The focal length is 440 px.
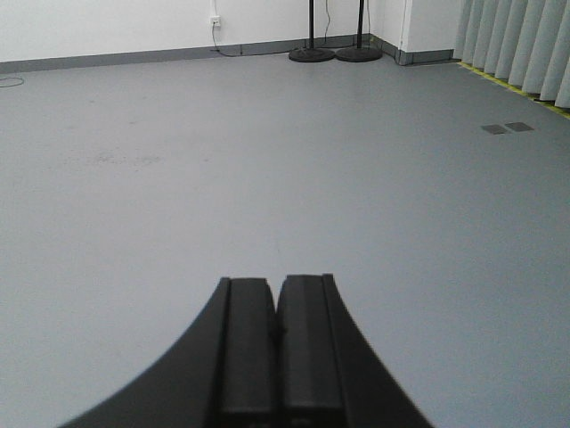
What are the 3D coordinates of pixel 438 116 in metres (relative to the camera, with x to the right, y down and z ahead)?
(0.926, -0.454, 2.545)

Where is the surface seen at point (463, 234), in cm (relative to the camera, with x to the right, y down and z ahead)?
(66.5, 14.1, 158.5)

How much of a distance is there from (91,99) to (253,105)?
1130mm

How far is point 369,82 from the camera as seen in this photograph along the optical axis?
3123mm

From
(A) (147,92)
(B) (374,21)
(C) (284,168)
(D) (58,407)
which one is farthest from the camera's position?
(B) (374,21)

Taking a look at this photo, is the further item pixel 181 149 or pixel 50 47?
pixel 50 47

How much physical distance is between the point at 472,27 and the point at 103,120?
2.658 m

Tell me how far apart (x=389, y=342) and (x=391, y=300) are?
160 millimetres

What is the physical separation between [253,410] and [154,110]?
2.852 meters

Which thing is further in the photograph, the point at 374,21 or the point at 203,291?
the point at 374,21

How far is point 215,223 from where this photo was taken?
1.687 meters

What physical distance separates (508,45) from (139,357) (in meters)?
2.895

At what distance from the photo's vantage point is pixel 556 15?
2467 mm

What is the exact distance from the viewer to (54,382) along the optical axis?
3.653ft

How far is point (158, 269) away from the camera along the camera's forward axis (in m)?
1.467

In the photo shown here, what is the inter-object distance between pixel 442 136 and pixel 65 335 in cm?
192.4

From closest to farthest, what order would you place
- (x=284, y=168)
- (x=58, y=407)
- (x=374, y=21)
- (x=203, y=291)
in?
1. (x=58, y=407)
2. (x=203, y=291)
3. (x=284, y=168)
4. (x=374, y=21)

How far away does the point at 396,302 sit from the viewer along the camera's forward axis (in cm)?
131.4

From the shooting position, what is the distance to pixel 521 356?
3.755 ft

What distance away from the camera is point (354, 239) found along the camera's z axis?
5.182 feet

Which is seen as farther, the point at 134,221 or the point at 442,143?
the point at 442,143

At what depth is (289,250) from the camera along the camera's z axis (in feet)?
5.033

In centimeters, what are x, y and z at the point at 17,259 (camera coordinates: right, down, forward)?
(-89.7, 22.2, 153.2)
